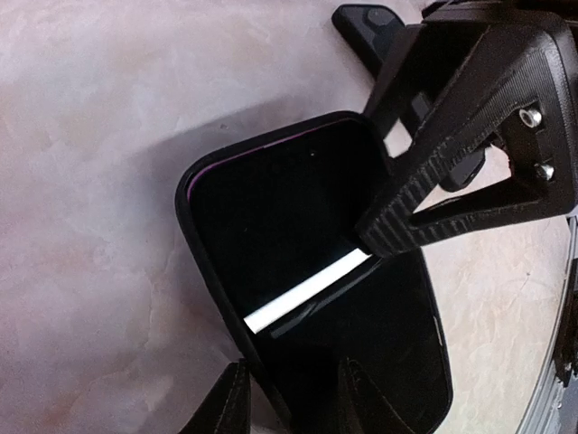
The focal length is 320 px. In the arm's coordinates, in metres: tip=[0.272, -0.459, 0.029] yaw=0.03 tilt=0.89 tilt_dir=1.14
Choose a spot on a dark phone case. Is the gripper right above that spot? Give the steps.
Dark phone case: pixel (239, 332)
Spot straight below the gripper: (292, 374)
Offset right in the image: about -0.018 m
Offset up in the image: about 0.015 m
Image right, in the arm's axes = (cos(yaw), sin(yaw)) = (cos(0.03), sin(0.03)) = (1.000, 0.030)
Image up, in the arm's axes = (-sin(yaw), cos(yaw)) = (-0.030, 1.000)
Move = offset right * image right + offset up * image up = -0.018 * (1.000, 0.030) + 0.015 * (-0.030, 1.000) = (-0.018, 0.014) m
New position = tip + move = (0.272, -0.459) + (-0.018, 0.014) = (0.254, -0.445) m
Length of the move = sqrt((-0.018)^2 + 0.014^2) = 0.023 m
Lined up (within 0.02 m)? 0.023 >= 0.02, so no
